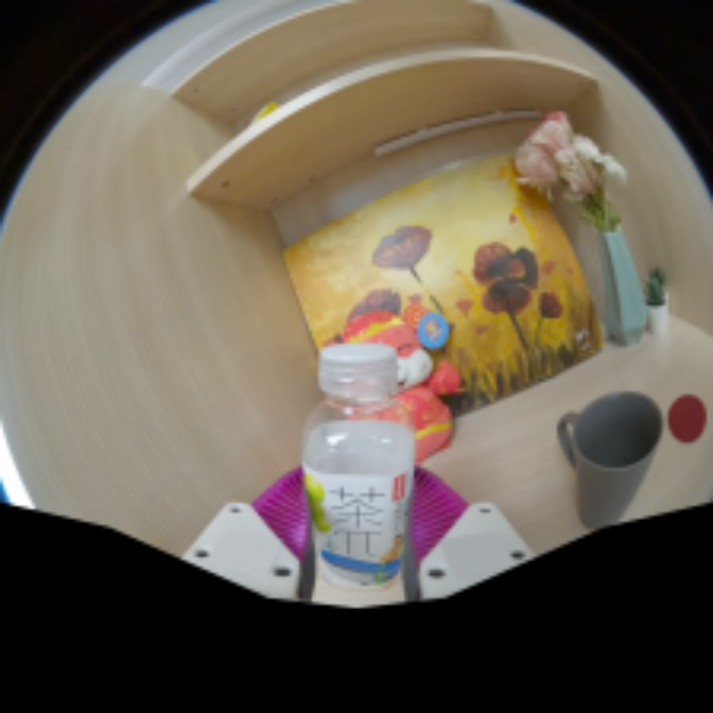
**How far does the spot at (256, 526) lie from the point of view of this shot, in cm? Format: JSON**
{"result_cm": 8.3}

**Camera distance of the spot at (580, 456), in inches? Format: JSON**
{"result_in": 5.2}

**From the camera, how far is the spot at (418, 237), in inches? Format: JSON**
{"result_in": 16.7}

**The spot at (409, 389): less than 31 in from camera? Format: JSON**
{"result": true}

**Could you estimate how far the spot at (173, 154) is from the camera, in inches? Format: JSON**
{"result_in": 10.0}

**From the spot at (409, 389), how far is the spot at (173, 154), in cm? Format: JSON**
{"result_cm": 50.6}

